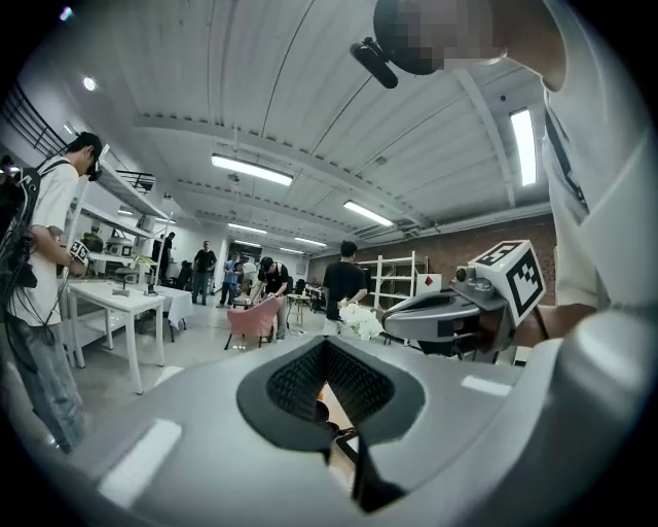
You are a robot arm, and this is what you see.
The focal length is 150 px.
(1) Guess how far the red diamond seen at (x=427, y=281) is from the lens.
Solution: Its depth is about 9.4 ft.
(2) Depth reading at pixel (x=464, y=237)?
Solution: I'd say 9.2 ft.
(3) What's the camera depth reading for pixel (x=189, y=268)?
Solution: I'd estimate 9.5 ft.
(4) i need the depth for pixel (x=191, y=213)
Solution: Approximately 13.8 ft.
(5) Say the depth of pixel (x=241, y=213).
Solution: Roughly 14.9 ft.
